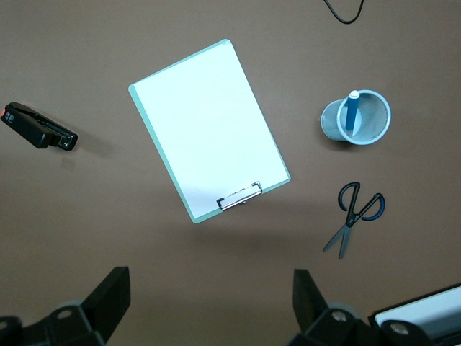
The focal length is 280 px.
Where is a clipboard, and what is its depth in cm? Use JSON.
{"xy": [197, 106], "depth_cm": 55.4}
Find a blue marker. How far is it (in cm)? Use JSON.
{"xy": [353, 100], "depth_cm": 43.9}
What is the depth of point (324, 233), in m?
0.58
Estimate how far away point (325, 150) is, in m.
0.56
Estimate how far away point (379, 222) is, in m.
0.57
